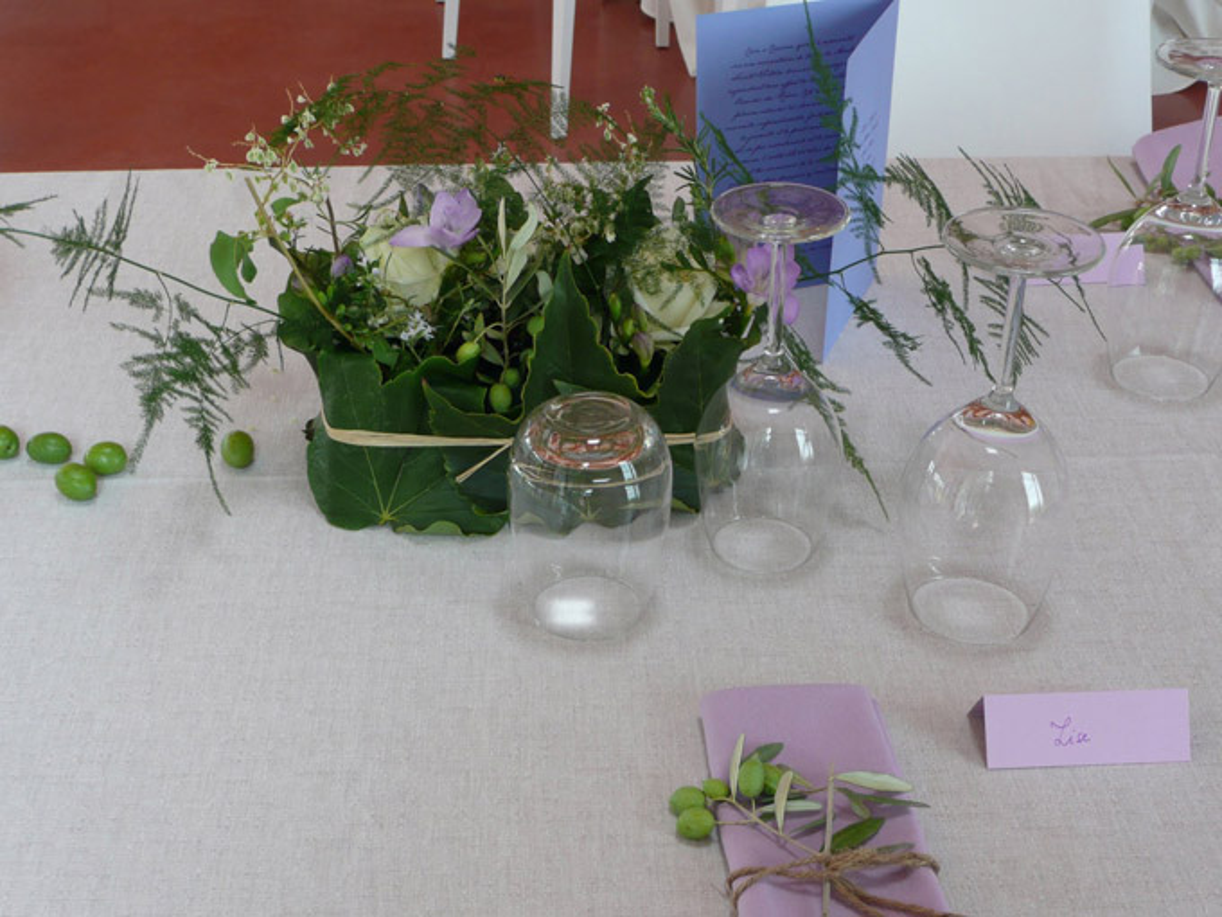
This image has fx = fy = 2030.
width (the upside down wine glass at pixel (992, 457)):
72 mm
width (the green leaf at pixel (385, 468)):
108 mm
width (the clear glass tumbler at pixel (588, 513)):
77 mm
